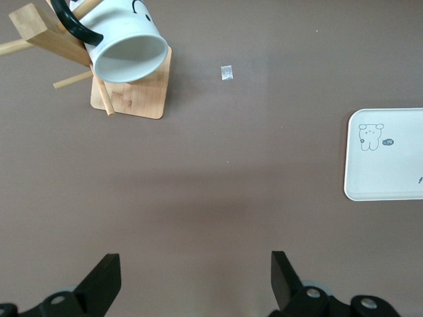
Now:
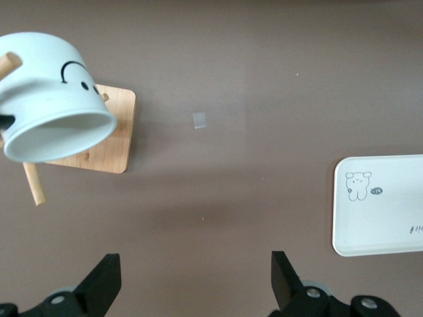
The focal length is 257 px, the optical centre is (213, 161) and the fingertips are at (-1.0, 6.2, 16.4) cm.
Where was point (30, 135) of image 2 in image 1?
[106, 59]
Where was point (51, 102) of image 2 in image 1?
[127, 25]
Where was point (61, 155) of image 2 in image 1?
[123, 80]
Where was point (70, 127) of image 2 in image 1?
[130, 59]
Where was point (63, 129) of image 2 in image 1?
[126, 61]
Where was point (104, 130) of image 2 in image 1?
[156, 61]
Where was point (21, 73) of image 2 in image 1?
[106, 4]
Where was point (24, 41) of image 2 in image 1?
out of view
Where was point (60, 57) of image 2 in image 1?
out of view
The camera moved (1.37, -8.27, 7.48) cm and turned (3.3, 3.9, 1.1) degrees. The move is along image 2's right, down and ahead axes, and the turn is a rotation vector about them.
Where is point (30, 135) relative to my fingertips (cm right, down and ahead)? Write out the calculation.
In image 1: (106, 59)
Lens distortion: small
With the camera's turn undone = (106, 59) rotated by (-3.3, -3.9, -1.1) degrees = (86, 75)
Parallax in y = 75 - 135 = -60 px
Pixels from centre = 75 - 161 = -86 px
Depth = (focal length * move down - pixels from centre * move ahead) / parallax = (257 * (-8.27) - (-86) * 7.48) / (-60) = (-2125.39 - (-643.28)) / (-60) = -1482.11 / (-60) = 24.7 cm
Right of the camera ~ -17.8 cm
Down from the camera ~ -2.5 cm
From the fingertips = (right, down, depth) - fingertips = (-17.8, -2.5, 24.7) - (-1.0, 6.2, 16.4) = (-16.8, -8.7, 8.3) cm
Is that point where the fingertips would close? no
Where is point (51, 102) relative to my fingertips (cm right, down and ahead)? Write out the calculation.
In image 1: (127, 25)
Lens distortion: small
With the camera's turn undone = (127, 25) rotated by (-3.3, -3.9, -1.1) degrees = (107, 42)
Parallax in y = 42 - 102 = -60 px
Pixels from centre = 42 - 161 = -119 px
Depth = (focal length * move down - pixels from centre * move ahead) / parallax = (257 * (-8.27) - (-119) * 7.48) / (-60) = (-2125.39 - (-890.12)) / (-60) = -1235.27 / (-60) = 20.6 cm
Right of the camera ~ -13.1 cm
Down from the camera ~ -4.8 cm
From the fingertips = (right, down, depth) - fingertips = (-13.1, -4.8, 20.6) - (-1.0, 6.2, 16.4) = (-12.1, -11.0, 4.2) cm
Is that point where the fingertips would close? no
